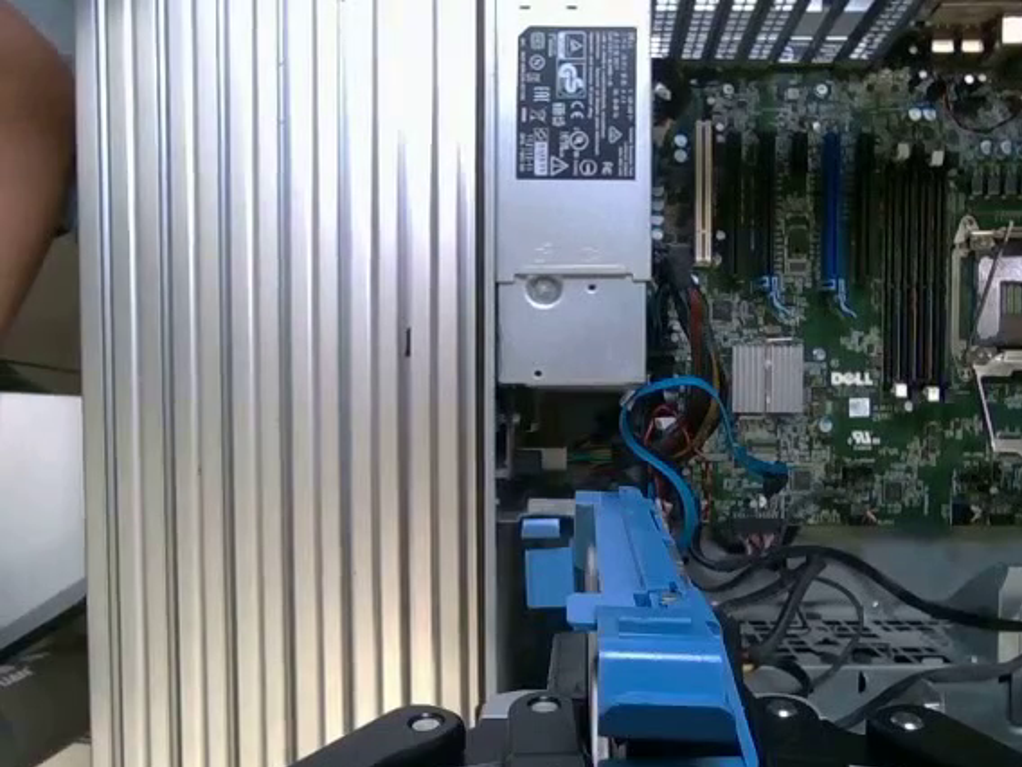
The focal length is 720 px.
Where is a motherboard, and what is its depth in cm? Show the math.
Pixel: (918, 243)
Edge pixels: (901, 69), (901, 523)
Span in pixels = 523 - 69 = 454 px
Actual span ≈ 28.1 cm
Depth = focal length · actual span / span in pixels = 720 · 28.1 / 454 = 44.6 cm
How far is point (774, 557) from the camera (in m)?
0.446
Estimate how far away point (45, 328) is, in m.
0.563
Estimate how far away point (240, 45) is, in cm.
45.8
